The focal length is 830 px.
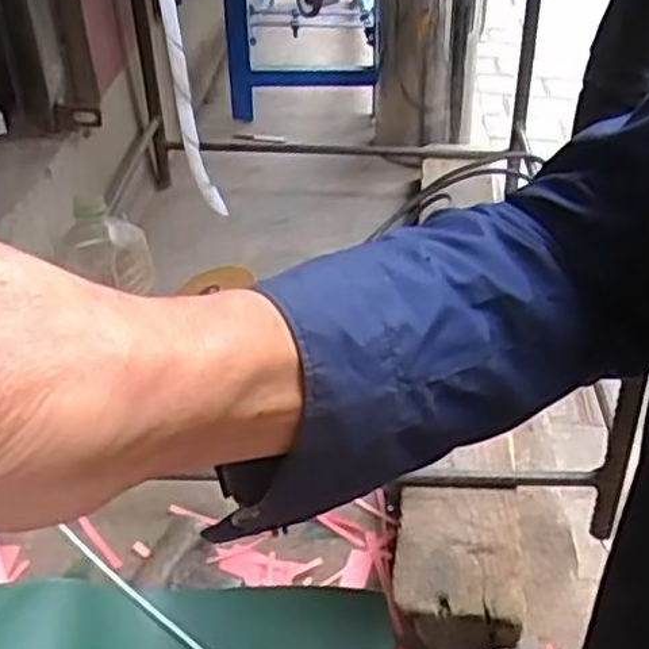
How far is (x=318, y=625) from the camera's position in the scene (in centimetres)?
62.7

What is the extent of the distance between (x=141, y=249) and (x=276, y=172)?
448mm

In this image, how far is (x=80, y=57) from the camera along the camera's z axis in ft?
3.385

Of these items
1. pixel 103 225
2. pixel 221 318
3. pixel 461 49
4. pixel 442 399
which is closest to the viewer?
pixel 221 318

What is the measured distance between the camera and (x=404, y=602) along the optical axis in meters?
0.617

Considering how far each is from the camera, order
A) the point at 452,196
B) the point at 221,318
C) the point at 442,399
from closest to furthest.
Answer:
1. the point at 221,318
2. the point at 442,399
3. the point at 452,196

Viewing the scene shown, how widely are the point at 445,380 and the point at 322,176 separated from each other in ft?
3.218

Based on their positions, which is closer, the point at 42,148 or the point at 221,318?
the point at 221,318

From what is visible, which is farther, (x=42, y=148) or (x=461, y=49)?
(x=461, y=49)

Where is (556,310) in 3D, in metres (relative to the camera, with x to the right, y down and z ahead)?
(0.096, -0.006, 0.337)

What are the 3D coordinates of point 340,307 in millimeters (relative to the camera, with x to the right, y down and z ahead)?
(5, -6, 271)

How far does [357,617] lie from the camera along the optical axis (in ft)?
2.066

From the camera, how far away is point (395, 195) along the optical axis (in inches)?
47.42

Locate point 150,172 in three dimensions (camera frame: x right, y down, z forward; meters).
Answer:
(-0.238, -0.210, 1.146)

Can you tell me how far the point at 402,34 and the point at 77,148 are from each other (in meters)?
0.533

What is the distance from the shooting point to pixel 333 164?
1261mm

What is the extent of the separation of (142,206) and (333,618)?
663mm

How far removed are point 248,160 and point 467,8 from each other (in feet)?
1.266

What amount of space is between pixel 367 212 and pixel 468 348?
2.876ft

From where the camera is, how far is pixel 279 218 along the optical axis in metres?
1.174

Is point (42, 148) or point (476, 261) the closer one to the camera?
point (476, 261)

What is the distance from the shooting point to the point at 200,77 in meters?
1.523

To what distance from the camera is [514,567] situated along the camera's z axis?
635 millimetres
